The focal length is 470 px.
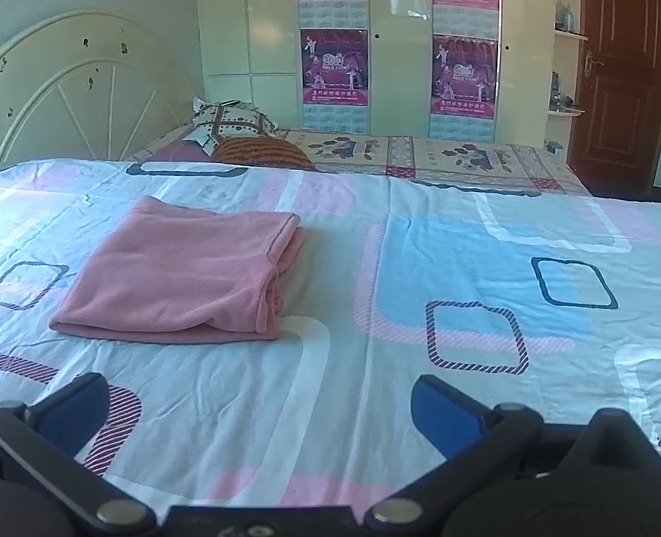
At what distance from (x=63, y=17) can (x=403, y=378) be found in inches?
62.87

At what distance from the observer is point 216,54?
8.309 ft

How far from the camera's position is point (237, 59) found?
2543 mm

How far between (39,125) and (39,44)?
10.78 inches

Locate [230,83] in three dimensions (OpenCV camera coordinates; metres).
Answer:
(-0.578, -1.121, 2.623)

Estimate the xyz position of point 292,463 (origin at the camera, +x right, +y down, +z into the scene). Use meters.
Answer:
(-0.026, 0.147, 0.330)

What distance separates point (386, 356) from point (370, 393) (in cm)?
5.2

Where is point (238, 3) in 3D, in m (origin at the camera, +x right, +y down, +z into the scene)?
(-0.488, -1.541, 2.359)

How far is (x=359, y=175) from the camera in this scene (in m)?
0.839

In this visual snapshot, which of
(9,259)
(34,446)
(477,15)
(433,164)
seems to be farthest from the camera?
(477,15)

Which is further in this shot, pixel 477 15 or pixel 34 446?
pixel 477 15

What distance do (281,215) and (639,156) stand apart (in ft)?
11.354

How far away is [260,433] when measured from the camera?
35.3 cm

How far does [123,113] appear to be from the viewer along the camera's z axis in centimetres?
173.3

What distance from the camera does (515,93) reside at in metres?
2.467

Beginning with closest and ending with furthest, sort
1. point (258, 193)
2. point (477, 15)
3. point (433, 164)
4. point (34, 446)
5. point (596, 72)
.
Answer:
point (34, 446) < point (258, 193) < point (433, 164) < point (477, 15) < point (596, 72)

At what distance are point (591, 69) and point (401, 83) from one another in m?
1.475

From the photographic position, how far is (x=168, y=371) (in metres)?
0.411

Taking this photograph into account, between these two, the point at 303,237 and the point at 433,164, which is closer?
the point at 303,237

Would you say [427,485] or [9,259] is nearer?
[427,485]

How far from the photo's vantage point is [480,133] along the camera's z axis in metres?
2.609

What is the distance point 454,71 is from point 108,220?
91.59 inches

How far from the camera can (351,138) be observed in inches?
83.58
